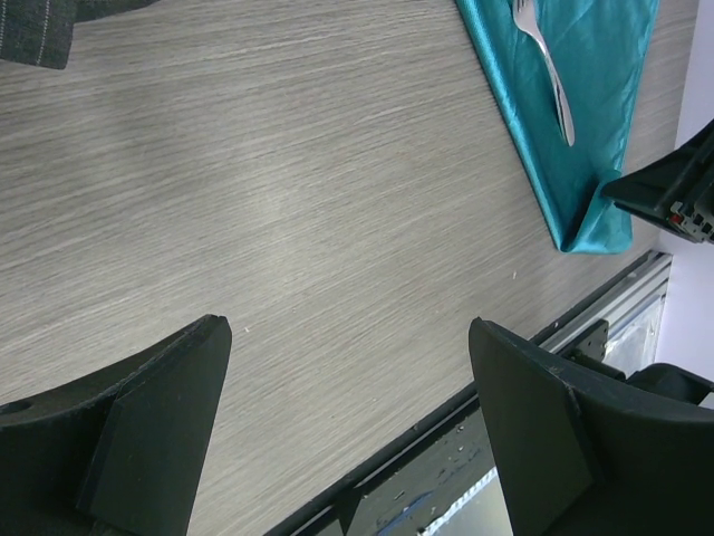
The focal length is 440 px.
**What's the z-distance of the napkin at pixel (x=586, y=146) from the camera?**
Close to 45.1 centimetres.

**What's the z-distance of the point at (x=606, y=262) from the camera?**
Close to 56.2 centimetres.

**What's the z-distance of the point at (x=365, y=284) from the camera?**
Close to 32.7 centimetres.

**What's the z-distance of the point at (x=362, y=195) from the camera?**
Close to 30.3 centimetres.

**What's the z-distance of the point at (x=442, y=116) from the camera?**
Close to 32.5 centimetres.

